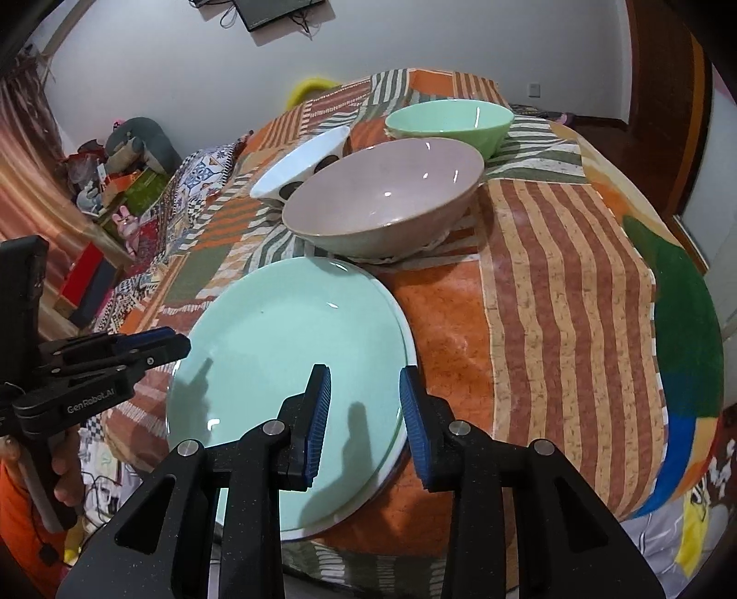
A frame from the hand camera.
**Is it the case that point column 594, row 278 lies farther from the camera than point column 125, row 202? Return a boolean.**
False

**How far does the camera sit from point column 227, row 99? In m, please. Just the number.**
1.129

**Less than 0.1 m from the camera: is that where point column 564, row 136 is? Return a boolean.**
False

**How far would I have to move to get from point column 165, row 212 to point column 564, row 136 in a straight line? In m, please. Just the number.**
1.062

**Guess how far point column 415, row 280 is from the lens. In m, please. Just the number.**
0.184

